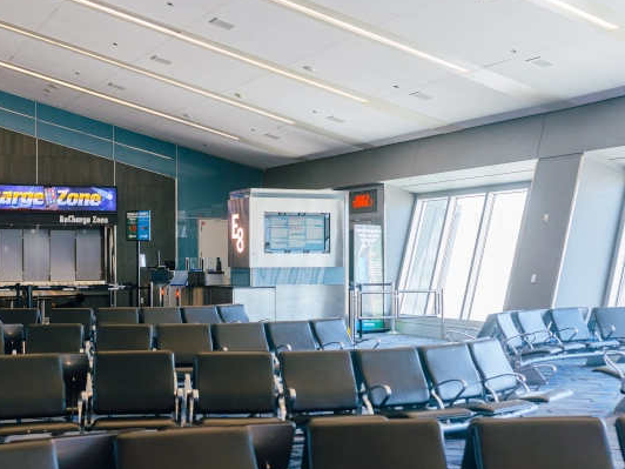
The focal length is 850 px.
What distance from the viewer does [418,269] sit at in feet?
58.7

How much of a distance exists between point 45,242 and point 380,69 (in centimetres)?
943

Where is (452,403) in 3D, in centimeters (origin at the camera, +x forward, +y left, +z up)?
(595, -98, -119)

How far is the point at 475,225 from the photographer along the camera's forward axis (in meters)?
16.7

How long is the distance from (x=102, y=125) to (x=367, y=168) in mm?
6174

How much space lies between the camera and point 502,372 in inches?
250

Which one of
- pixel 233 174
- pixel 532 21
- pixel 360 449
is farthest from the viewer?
pixel 233 174

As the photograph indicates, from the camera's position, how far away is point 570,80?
38.3ft

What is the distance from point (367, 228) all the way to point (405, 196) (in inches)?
48.4

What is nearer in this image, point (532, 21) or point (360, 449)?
point (360, 449)

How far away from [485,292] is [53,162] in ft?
31.7

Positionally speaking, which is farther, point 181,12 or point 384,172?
point 384,172

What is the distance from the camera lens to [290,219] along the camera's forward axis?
13.1 m

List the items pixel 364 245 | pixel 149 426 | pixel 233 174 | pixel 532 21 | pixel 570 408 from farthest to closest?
1. pixel 233 174
2. pixel 364 245
3. pixel 532 21
4. pixel 570 408
5. pixel 149 426

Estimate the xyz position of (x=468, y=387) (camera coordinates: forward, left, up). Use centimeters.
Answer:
(594, -109, -107)

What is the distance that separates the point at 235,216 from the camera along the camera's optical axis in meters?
13.3

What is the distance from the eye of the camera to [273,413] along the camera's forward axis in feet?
17.4

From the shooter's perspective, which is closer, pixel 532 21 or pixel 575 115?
pixel 532 21

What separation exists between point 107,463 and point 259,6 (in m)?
8.17

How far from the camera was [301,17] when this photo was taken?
1048cm

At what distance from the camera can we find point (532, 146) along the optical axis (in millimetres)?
13544

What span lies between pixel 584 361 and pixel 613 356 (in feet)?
3.04

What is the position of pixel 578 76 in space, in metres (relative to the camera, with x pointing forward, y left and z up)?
(11.51, -3.50, 2.07)
